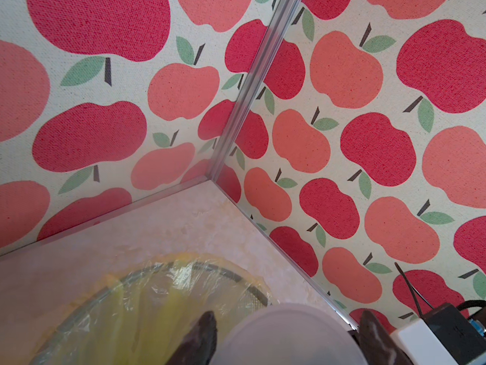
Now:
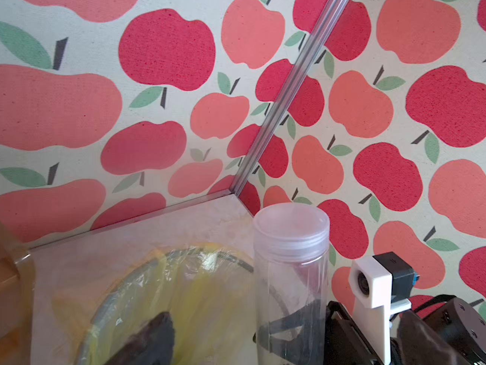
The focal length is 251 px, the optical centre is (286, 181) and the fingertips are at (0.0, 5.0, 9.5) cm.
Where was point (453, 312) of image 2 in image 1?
out of view
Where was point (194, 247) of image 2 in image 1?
[160, 263]
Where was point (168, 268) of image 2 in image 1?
[127, 296]
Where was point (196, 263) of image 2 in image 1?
[165, 284]
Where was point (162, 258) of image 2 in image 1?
[117, 285]
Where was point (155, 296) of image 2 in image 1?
[113, 334]
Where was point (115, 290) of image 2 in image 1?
[45, 347]
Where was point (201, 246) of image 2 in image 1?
[170, 261]
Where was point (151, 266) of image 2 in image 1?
[100, 299]
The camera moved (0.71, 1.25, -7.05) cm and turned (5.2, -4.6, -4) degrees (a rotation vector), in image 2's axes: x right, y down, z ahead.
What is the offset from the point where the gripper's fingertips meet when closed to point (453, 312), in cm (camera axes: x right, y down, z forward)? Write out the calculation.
Same point in image 1: out of view, so can't triangulate
Depth ≈ 23.5 cm
Right of the camera ≈ 15.6 cm
Down from the camera ≈ 11.5 cm
From the fingertips = (right, down, depth) - fingertips = (15.6, 11.5, 23.5) - (0.0, 5.0, 9.5) = (15.6, 6.5, 14.0) cm
Would closing now pinch that exact spot? no
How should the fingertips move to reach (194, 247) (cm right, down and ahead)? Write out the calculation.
Same point in image 1: (160, 263)
Lens distortion: small
With the camera's turn undone = (160, 263) rotated by (-5.2, 4.6, 4) degrees = (175, 277)
Shift in y = 277 - 247 = 30 px
Pixels from centre = 277 - 181 = 96 px
Depth = (focal length · move down - pixels from centre · move ahead) / shift = (251 · 1.25 - 96 · (-7.05)) / 30 = (313.75 - (-676.8)) / 30 = 990.55 / 30 = 33.0 cm
Right of the camera ≈ -12.2 cm
Down from the camera ≈ 8.2 cm
From the fingertips = (right, down, depth) - fingertips = (-12.2, 8.2, 33.0) - (0.0, 5.0, 9.5) = (-12.2, 3.2, 23.5) cm
Would closing now pinch that exact spot? no
